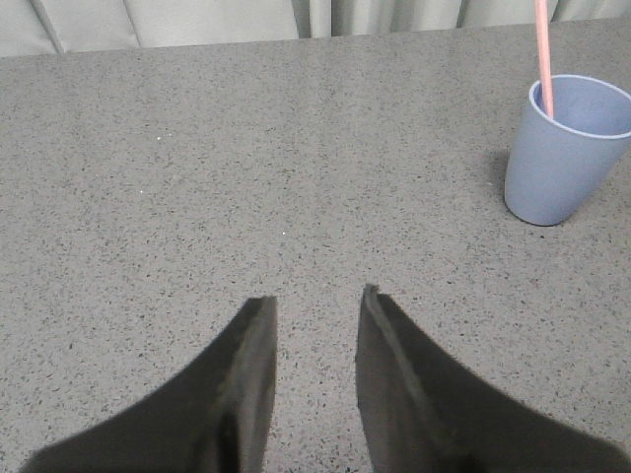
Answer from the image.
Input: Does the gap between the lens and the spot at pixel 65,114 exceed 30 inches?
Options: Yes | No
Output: No
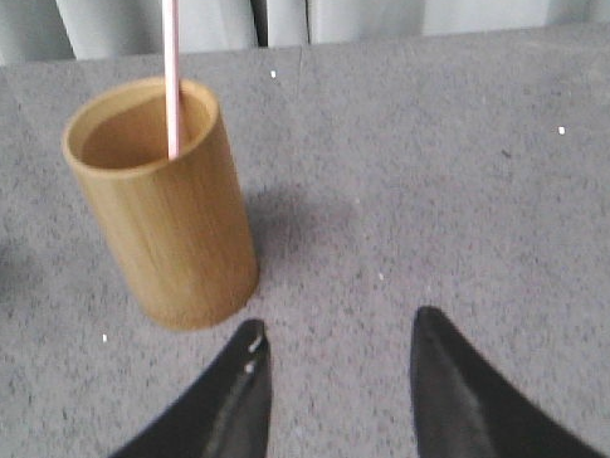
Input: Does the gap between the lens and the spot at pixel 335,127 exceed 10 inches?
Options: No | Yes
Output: Yes
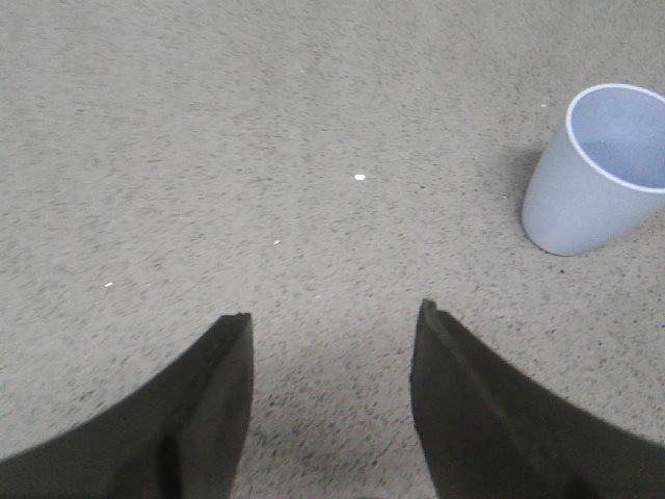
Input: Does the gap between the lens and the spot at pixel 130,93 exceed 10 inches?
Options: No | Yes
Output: Yes
